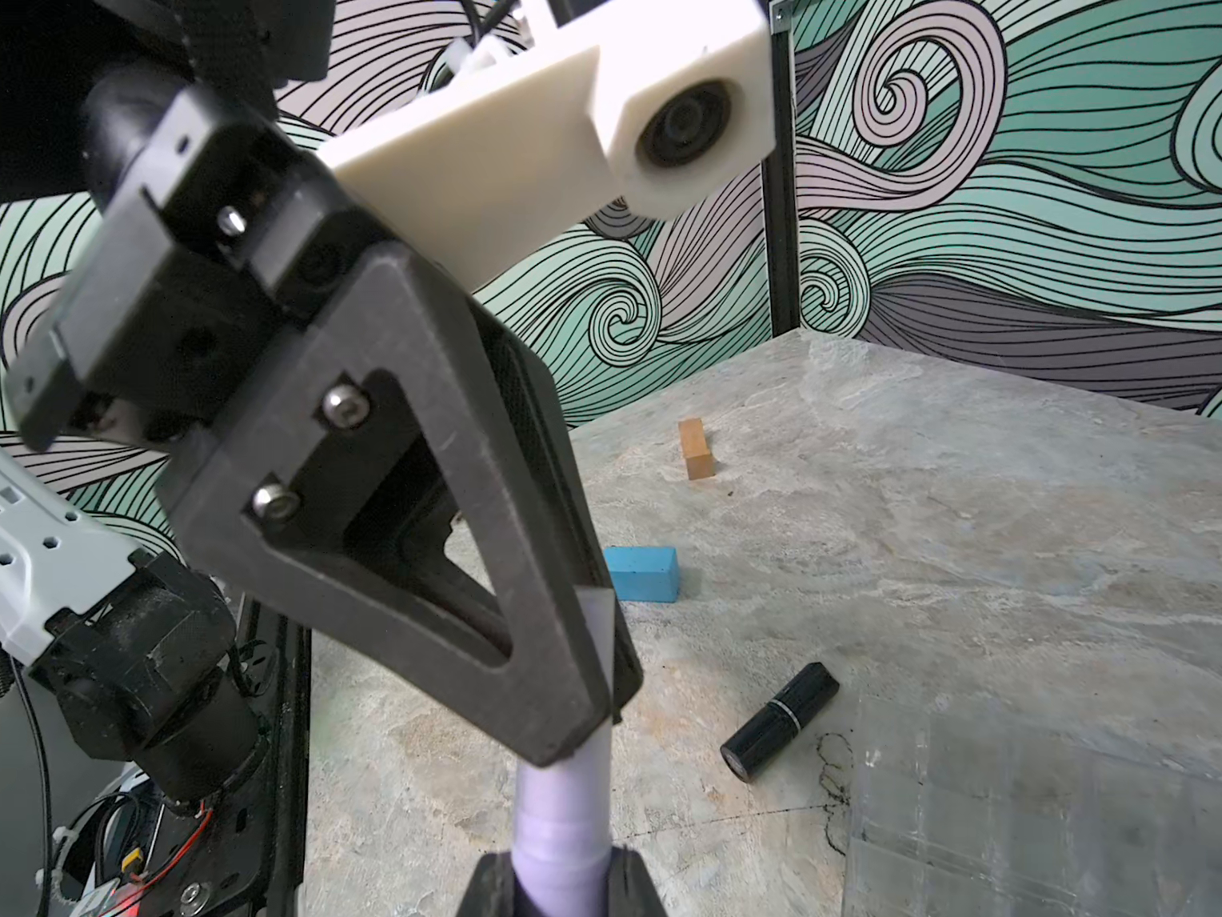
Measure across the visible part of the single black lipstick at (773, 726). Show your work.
Physical size ≈ 7.1 cm
Edge pixels: (731, 769), (829, 671)
Size in the image = √((829 − 731)² + (769 − 671)²) = 139 px
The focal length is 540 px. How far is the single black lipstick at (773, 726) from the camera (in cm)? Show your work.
Depth = focal length × physical size ÷ size in the image = 540 × 7.1 ÷ 139 = 27.6 cm
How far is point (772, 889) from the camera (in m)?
0.227
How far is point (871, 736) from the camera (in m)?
0.260
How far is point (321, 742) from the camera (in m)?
0.339
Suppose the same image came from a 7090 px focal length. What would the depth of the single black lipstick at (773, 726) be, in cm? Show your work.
Depth = focal length × physical size ÷ size in the image = 7090 × 7.1 ÷ 139 = 362.2 cm
